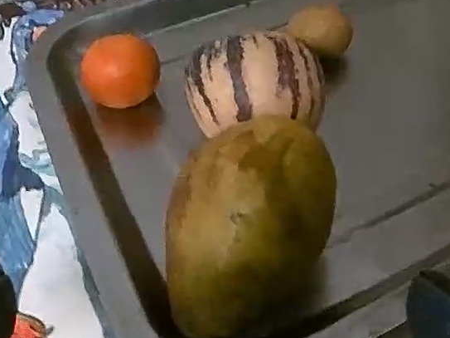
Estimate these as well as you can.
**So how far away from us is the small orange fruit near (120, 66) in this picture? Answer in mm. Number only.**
255

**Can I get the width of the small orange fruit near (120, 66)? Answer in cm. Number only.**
3

